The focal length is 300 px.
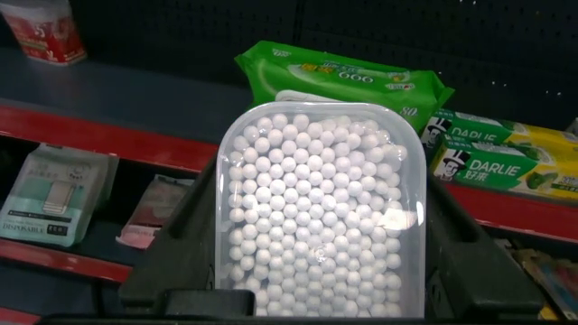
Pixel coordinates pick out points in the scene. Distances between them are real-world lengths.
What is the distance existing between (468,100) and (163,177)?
2.431 feet

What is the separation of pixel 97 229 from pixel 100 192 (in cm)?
8.7

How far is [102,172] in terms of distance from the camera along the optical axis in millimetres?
719

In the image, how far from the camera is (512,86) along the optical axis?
55.3cm

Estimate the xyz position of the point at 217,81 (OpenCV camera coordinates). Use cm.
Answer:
(-10.9, -12.8, 46.6)

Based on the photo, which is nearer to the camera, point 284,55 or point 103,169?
point 284,55

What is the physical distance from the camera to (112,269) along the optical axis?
66.9 cm

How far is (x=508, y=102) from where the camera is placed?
56.9 cm

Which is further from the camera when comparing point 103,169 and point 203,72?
point 103,169

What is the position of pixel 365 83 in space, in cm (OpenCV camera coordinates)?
(7.5, -7.8, 28.8)

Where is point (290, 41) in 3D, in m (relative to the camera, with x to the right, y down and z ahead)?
(0.006, -0.235, 0.575)

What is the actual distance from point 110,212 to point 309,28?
63.4cm

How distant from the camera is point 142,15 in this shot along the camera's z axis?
59.1cm

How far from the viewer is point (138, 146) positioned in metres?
0.364

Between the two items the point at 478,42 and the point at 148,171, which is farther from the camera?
the point at 148,171

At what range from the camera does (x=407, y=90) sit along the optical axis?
28.1cm

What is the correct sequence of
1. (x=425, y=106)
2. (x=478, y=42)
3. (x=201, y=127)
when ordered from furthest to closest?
(x=478, y=42)
(x=201, y=127)
(x=425, y=106)

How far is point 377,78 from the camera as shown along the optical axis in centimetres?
29.8

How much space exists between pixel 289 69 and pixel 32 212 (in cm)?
72.4

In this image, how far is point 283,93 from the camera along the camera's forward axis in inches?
11.65

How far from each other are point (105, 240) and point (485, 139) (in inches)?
30.36

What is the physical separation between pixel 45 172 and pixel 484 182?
0.871 meters

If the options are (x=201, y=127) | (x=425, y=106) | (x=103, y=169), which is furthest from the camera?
(x=103, y=169)
